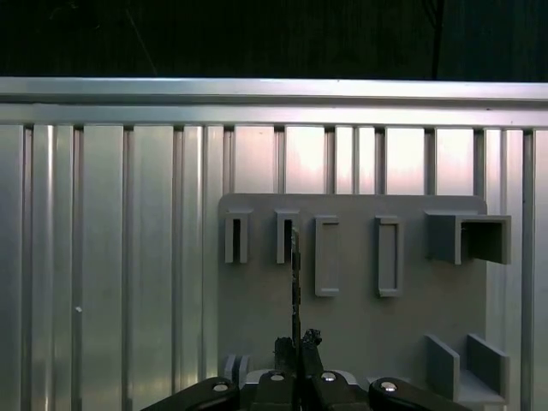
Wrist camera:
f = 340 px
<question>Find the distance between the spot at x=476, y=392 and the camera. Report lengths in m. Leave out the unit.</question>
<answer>0.229</answer>
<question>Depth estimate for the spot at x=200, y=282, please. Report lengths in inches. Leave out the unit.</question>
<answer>10.4</answer>
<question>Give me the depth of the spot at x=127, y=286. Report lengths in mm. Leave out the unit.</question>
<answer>268</answer>
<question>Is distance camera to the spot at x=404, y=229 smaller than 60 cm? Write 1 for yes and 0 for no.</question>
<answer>1</answer>
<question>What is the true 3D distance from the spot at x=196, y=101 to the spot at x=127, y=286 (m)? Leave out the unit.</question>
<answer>0.158</answer>
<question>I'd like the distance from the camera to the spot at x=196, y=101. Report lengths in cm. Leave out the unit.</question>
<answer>27.3</answer>
